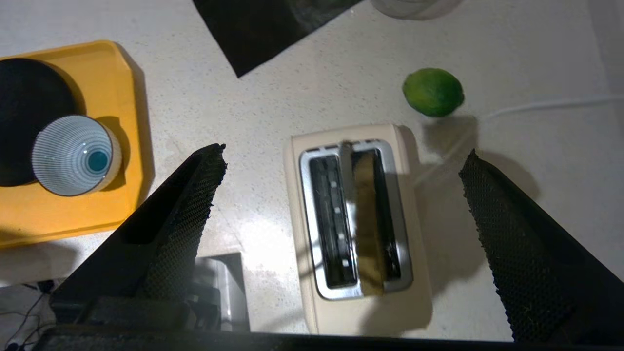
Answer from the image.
From the look of it, the round green lime is 41.5 cm from the camera.
Edge to edge, the round green lime spans 7.7 cm.
The round green lime and the yellow plastic tray sit about 45.4 cm from each other.
